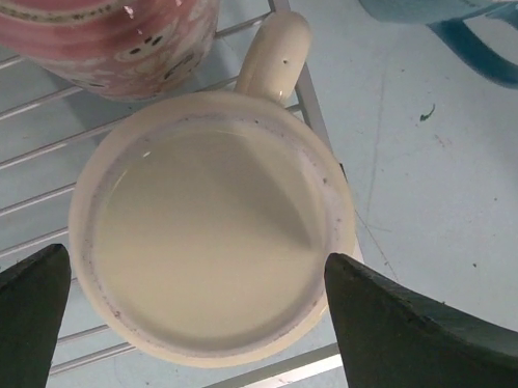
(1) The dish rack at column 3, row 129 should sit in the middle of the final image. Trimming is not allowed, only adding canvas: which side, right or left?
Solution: left
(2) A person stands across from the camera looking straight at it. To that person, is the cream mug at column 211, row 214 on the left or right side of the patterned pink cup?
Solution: left
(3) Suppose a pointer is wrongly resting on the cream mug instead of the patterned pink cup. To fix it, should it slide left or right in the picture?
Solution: left
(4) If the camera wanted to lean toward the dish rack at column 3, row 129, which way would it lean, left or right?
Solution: left
